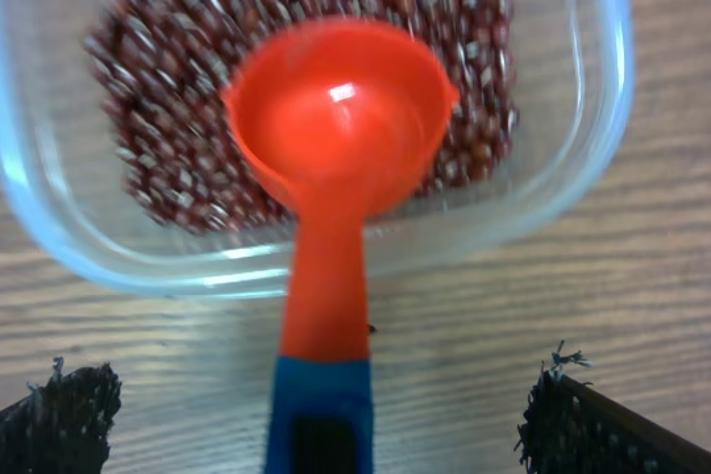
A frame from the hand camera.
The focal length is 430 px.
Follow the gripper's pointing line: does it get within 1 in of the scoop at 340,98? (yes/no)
no

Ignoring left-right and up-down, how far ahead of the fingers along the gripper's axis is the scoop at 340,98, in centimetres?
around 7.0 cm

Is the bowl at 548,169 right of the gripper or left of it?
right

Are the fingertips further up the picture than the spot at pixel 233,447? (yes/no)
yes

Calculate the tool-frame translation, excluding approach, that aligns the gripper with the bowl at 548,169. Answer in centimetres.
9.1 cm to the right, then 2.2 cm up

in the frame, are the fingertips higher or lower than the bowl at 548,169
lower

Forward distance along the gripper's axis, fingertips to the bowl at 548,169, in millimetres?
around 101 mm

